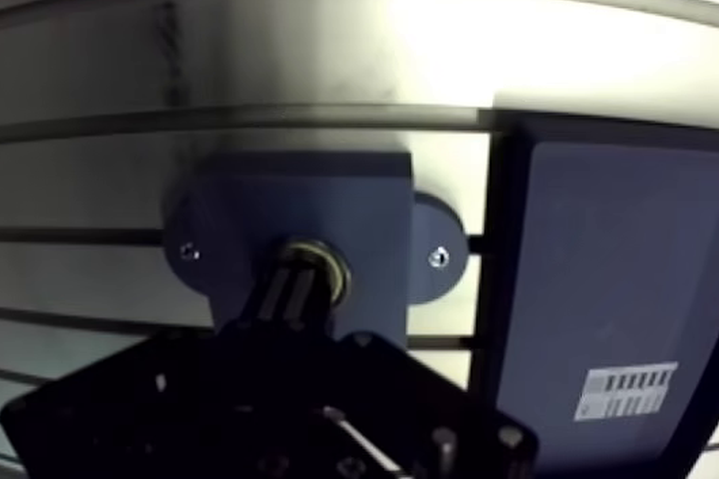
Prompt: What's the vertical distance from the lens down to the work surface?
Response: The camera is at 6.9 in.

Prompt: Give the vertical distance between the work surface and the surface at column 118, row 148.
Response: Its height is 0.0 in.

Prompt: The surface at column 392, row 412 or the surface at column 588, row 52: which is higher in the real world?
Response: The surface at column 392, row 412 is higher.

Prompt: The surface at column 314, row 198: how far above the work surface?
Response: Its height is 1.0 in.

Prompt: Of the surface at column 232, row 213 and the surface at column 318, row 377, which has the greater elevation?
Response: It's the surface at column 318, row 377.

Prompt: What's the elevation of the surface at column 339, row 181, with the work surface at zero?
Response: It's 0.9 in up.

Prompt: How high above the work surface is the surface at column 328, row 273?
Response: It's 1.2 in up.

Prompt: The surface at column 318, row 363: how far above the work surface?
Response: Its height is 3.4 in.

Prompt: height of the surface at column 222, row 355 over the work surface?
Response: It's 3.4 in up.

